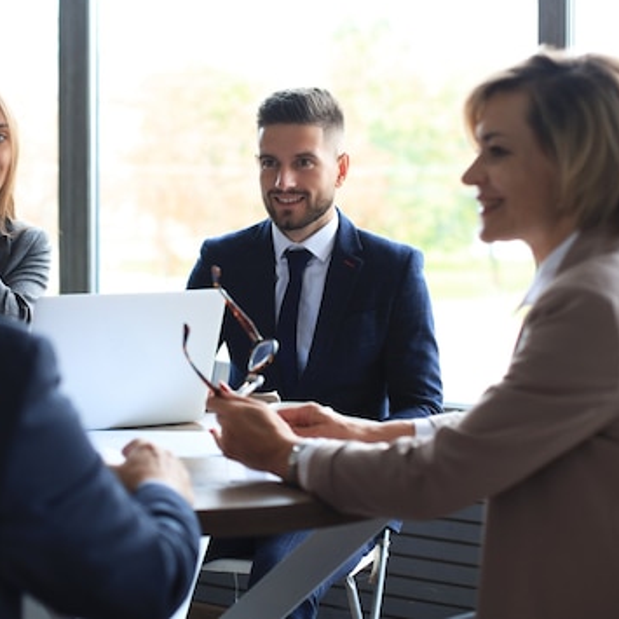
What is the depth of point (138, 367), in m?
2.303
